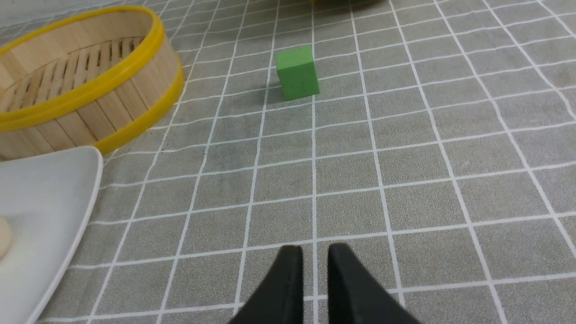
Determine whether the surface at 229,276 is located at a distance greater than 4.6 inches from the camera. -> yes
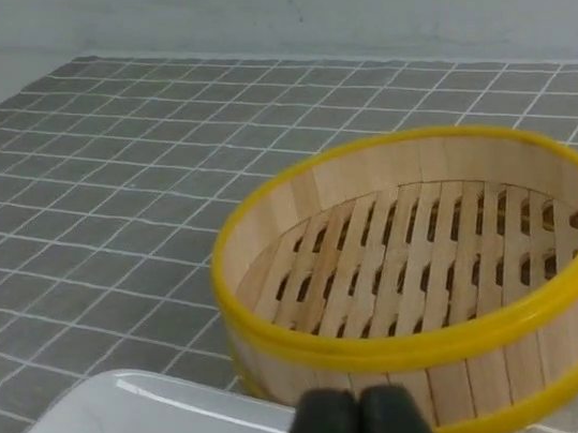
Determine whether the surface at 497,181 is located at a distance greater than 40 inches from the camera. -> no
